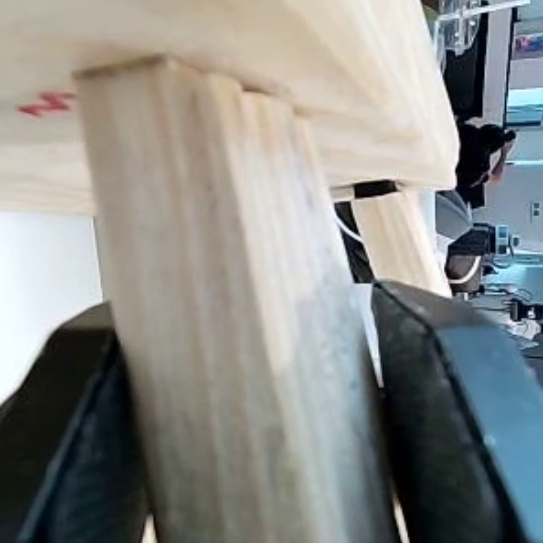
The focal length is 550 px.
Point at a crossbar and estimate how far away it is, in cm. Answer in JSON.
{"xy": [240, 395], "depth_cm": 6.3}
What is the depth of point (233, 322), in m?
0.064
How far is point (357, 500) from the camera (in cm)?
6.7
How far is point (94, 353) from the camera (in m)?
0.068
